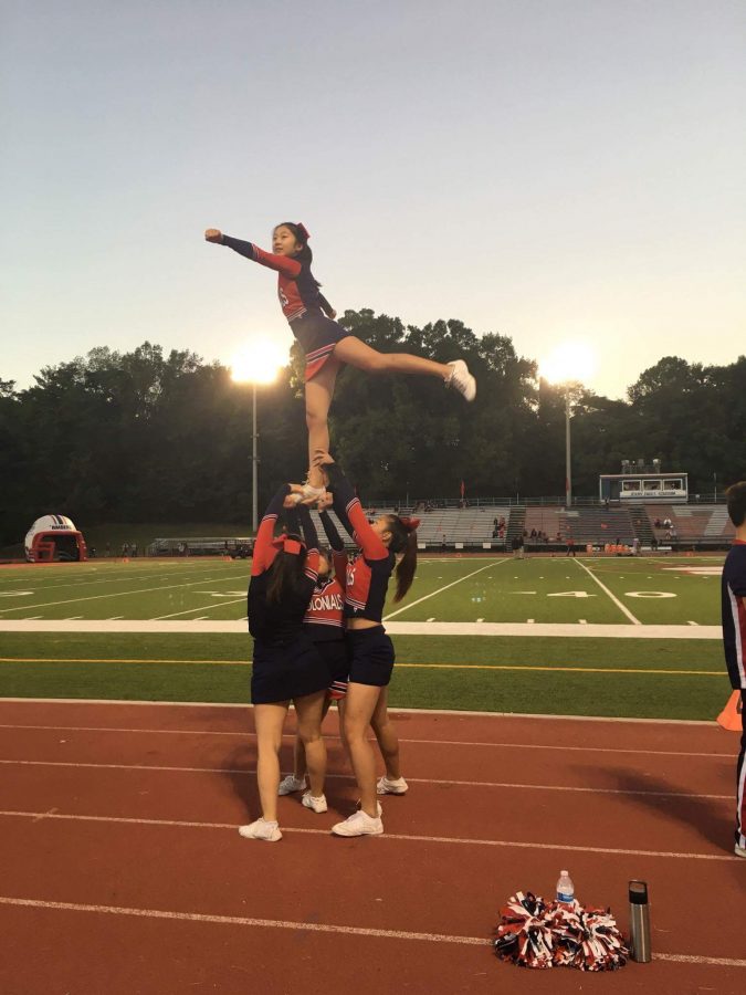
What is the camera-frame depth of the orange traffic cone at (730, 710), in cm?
509.0
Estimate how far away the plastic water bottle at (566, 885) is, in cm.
398.1
